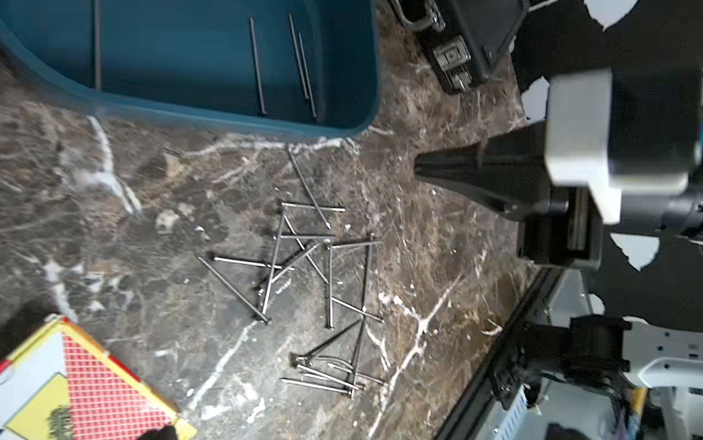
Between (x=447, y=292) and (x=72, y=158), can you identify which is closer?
(x=72, y=158)

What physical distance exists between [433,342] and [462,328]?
0.205 ft

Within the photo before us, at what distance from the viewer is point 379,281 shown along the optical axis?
0.390m

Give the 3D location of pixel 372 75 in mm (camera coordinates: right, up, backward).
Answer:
(18, 113, -320)

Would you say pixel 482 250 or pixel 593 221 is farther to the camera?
pixel 482 250

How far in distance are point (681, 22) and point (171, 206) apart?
733 millimetres

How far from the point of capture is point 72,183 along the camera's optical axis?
229mm

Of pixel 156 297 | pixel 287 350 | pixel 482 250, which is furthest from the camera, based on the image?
pixel 482 250

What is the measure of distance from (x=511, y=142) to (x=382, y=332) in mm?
239

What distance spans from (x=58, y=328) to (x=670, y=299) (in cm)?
93.4

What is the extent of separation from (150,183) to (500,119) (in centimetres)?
51.9

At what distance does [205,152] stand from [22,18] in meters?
0.115

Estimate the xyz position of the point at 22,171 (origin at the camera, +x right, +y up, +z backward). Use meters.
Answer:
(-0.181, 0.025, -0.215)

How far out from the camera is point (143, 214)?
253mm

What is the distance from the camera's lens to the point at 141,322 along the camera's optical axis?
24.6 centimetres

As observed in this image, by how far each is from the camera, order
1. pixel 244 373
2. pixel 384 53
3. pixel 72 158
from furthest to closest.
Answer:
pixel 384 53, pixel 244 373, pixel 72 158

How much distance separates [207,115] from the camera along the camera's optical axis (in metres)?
0.218

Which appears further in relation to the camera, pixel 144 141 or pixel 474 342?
pixel 474 342

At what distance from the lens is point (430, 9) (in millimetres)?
424

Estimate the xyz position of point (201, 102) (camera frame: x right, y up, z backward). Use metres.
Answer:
(-0.109, 0.080, -0.282)

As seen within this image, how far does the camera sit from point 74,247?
227mm

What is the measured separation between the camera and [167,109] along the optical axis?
0.672 feet

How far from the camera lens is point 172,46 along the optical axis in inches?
10.74
